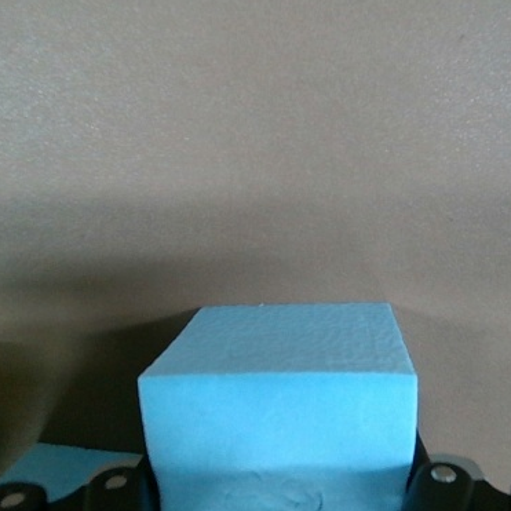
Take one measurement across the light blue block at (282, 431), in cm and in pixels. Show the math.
Real size ≈ 5.5 cm
Edges: (145, 431), (415, 431)
Size in the image = 415 - 145 = 270 px
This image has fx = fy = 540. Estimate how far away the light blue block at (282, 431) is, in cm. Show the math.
Distance = focal length · real size / size in the image = 540 · 5.5 / 270 = 11.0 cm
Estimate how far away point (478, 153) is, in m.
0.16
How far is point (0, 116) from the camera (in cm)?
16.1
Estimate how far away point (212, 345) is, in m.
0.12
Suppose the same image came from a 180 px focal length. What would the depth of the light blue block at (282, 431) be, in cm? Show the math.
Distance = focal length · real size / size in the image = 180 · 5.5 / 270 = 3.7 cm
